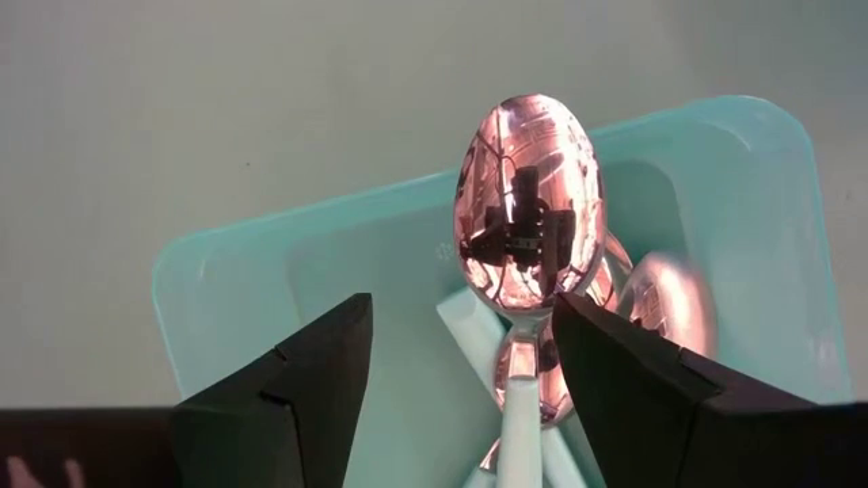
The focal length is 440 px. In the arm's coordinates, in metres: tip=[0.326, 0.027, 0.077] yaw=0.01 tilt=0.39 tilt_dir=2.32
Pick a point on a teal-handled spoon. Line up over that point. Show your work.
Teal-handled spoon: pixel (528, 216)
Going straight down, the gripper lands at: (483, 305)
Gap right in the picture ≈ 0.011 m
Gap up in the picture ≈ 0.025 m
Picture right, in the arm's axes = (cos(yaw), sin(yaw)) = (cos(0.01), sin(0.01)) = (1.000, 0.010)
Picture up, in the arm's axes = (-sin(yaw), cos(yaw)) = (-0.010, 1.000)
Move = gap right × picture right + gap up × picture up = 0.011 × (1.000, 0.010) + 0.025 × (-0.010, 1.000) = (0.011, 0.025) m
Goal = tip + move = (0.326, 0.027) + (0.011, 0.025) = (0.337, 0.052) m
Length of the move = √(0.011² + 0.025²) = 0.027 m
Lined up to begin with (within 0.02 m)? 0.027 ≥ 0.02, so no
